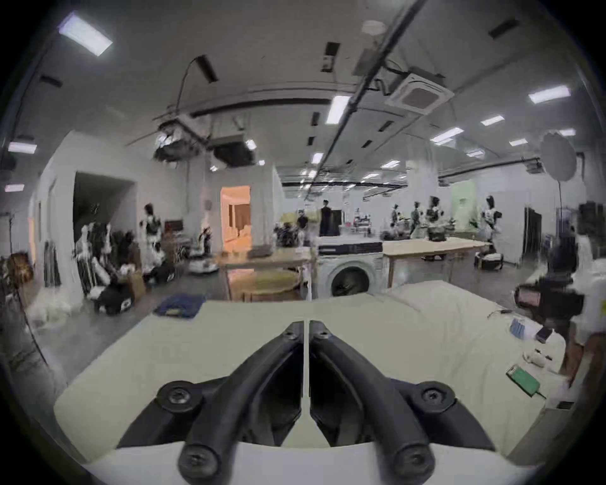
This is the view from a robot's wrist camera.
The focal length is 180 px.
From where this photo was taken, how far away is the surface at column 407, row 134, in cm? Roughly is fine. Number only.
532
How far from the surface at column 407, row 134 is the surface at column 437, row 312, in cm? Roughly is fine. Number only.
725
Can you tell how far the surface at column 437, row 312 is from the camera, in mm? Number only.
700
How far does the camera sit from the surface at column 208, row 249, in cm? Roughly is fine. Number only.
349
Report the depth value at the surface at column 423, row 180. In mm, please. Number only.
5457
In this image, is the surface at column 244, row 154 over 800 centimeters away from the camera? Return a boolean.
False
